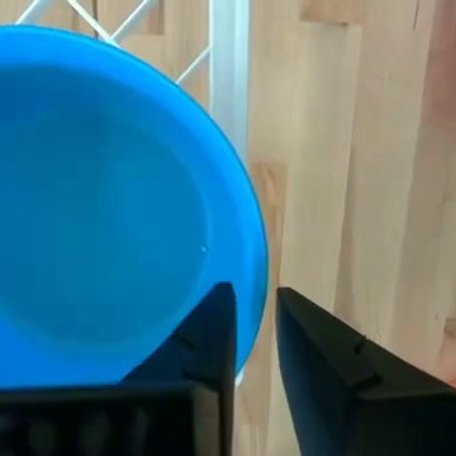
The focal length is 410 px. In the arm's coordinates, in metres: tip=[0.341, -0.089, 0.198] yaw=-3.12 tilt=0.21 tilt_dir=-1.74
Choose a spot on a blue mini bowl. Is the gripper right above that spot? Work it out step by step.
Blue mini bowl: at (31, 202)
Where the gripper would land: (260, 303)
Offset right in the picture ≈ -0.072 m
Offset up in the picture ≈ 0.025 m
Picture right, in the arm's axes = (cos(yaw), sin(yaw)) = (cos(-3.12), sin(-3.12)) = (-1.000, -0.022)
Picture up, in the arm's axes = (-sin(yaw), cos(yaw)) = (0.022, -1.000)
Move = offset right × picture right + offset up × picture up = -0.072 × (-1.000, -0.022) + 0.025 × (0.022, -1.000) = (0.073, -0.023) m
Target = tip + move = (0.341, -0.089) + (0.073, -0.023) = (0.414, -0.112) m
Distance to move = √(0.073² + (-0.023)²) = 0.077 m
Lined up (within 0.02 m)? 0.077 ≥ 0.02, so no
